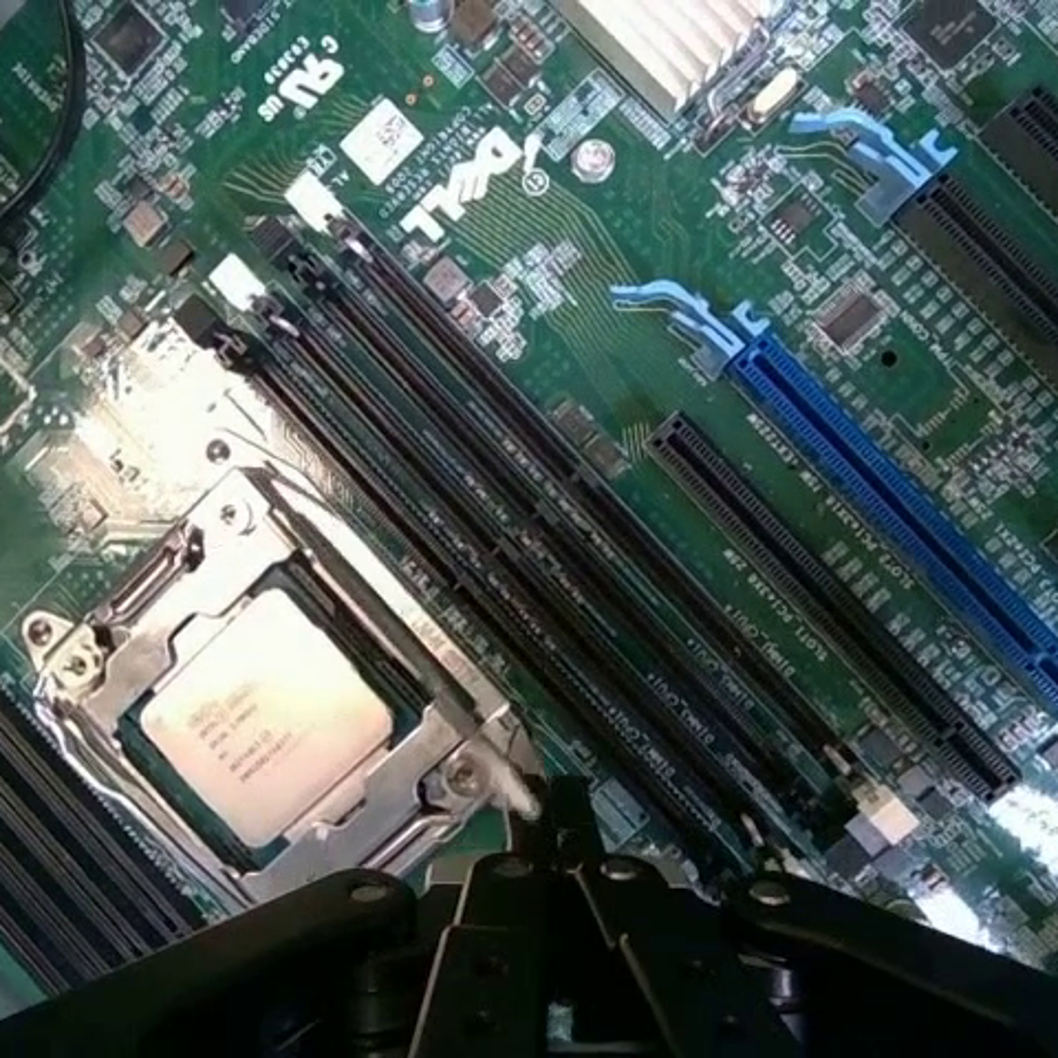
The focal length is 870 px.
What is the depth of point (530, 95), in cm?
16.3
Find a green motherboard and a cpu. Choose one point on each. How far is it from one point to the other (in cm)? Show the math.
Green motherboard: pixel (651, 289), depth ≈ 14.7 cm
Cpu: pixel (258, 715), depth ≈ 16.9 cm
Offset in the image plane ≈ 10.5 cm
Depth offset = 16.9 - 14.7 = 2.2 cm
Straight-line distance = sqrt(offset in the image plane^2 + depth offset^2) = sqrt(10.5^2 + 2.2^2) = 10.7 cm
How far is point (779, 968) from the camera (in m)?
0.094
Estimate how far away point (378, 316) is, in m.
0.168
